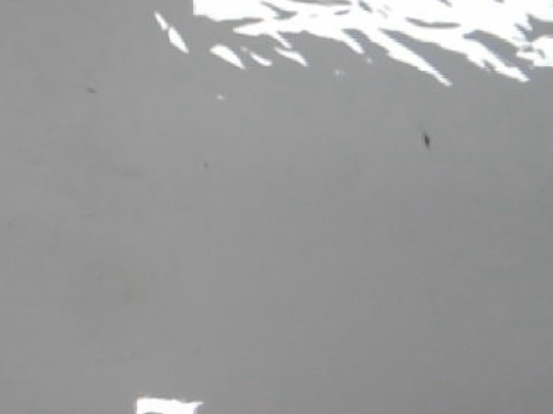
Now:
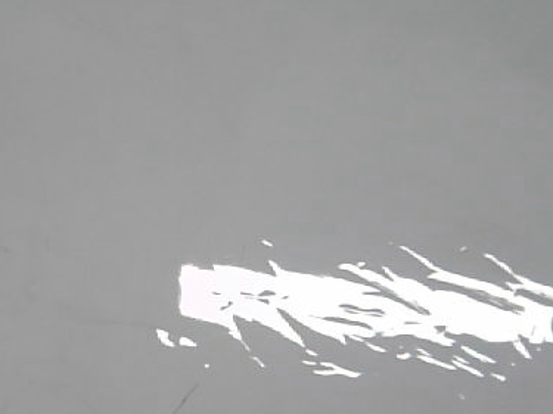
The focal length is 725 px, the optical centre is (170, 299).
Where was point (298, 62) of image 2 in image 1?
out of view
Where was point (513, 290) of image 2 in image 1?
out of view
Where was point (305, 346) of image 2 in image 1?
out of view
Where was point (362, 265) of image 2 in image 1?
out of view
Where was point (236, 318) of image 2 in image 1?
out of view
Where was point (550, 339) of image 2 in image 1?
out of view
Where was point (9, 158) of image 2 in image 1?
out of view
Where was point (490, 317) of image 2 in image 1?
out of view
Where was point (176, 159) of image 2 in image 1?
out of view
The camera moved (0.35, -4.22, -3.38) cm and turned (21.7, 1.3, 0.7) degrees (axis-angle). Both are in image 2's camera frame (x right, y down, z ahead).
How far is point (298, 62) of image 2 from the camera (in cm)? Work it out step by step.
Same point in image 1: out of view, so can't triangulate
Depth ≈ 26.2 cm
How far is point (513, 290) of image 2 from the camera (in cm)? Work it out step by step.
Same point in image 1: out of view, so can't triangulate
Depth ≈ 23.8 cm
